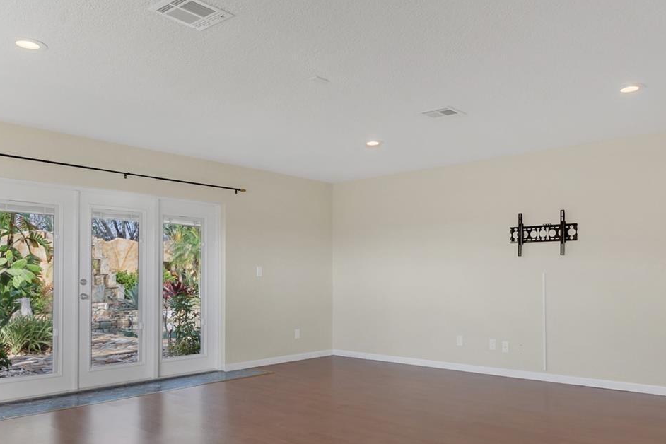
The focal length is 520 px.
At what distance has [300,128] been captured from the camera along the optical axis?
5275 millimetres

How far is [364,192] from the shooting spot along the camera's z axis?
7.96m

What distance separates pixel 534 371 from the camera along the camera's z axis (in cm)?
580

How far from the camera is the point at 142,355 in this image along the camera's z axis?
6057 millimetres

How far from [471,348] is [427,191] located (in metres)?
2.21

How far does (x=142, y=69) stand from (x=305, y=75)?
115 centimetres

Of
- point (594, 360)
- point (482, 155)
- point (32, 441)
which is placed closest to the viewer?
point (32, 441)

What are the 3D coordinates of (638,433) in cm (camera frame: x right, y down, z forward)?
(235, 162, 368)

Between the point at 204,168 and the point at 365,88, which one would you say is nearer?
the point at 365,88

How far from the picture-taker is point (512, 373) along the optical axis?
5.98 metres

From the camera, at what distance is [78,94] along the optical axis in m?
4.40

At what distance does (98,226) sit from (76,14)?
3.19m

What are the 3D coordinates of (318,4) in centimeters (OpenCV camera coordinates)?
(-7, -116, 294)

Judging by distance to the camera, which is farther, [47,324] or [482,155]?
[482,155]

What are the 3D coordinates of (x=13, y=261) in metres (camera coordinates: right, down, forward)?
(-3.09, 0.41, 5.23)

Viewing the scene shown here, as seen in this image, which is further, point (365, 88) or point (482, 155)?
point (482, 155)

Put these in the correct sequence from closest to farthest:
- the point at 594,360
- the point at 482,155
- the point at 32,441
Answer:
the point at 32,441
the point at 594,360
the point at 482,155

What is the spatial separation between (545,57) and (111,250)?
4788 mm

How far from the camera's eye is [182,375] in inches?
250

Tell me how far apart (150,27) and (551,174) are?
4537 mm

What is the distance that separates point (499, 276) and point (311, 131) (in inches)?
114

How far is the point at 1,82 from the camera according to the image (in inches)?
164

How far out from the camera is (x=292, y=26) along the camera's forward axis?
3184mm
